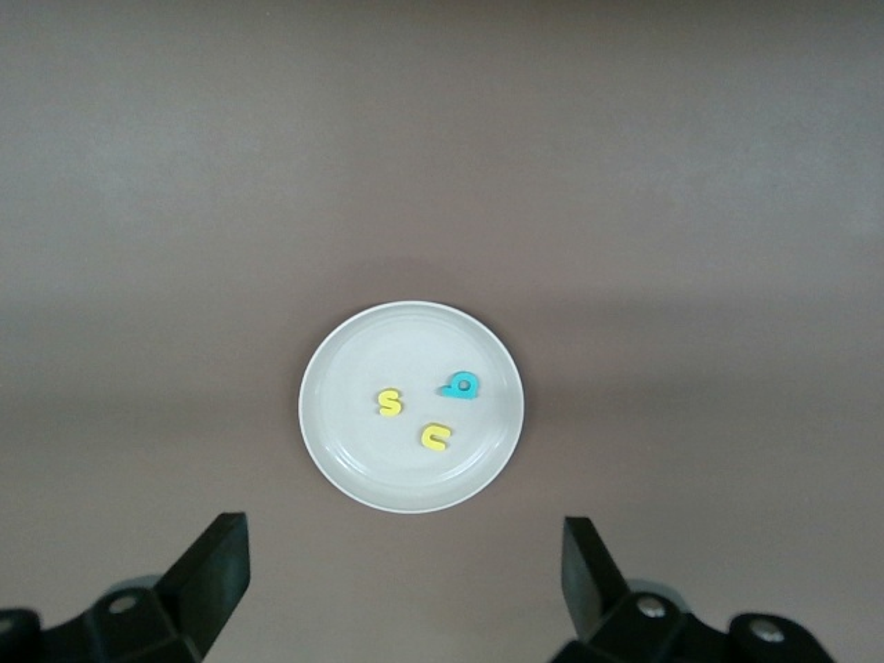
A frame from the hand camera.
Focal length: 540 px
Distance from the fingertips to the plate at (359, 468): 34.7 centimetres.
